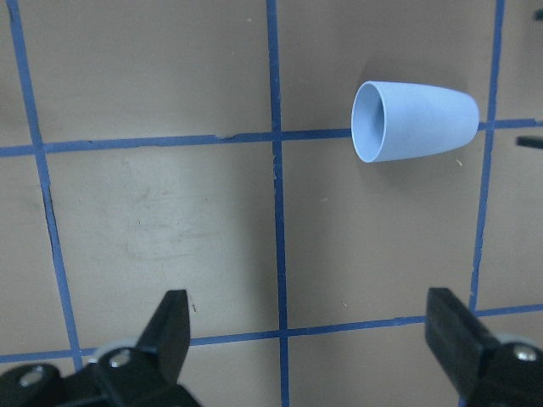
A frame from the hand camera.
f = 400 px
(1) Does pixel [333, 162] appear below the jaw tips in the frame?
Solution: No.
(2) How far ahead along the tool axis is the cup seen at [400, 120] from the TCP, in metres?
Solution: I'd say 0.208 m.
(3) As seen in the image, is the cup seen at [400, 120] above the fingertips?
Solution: Yes.
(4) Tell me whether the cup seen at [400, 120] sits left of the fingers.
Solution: No.
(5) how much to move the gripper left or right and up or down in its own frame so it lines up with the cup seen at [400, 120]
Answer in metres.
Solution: The gripper should go 0.091 m to the right and 0.069 m up.
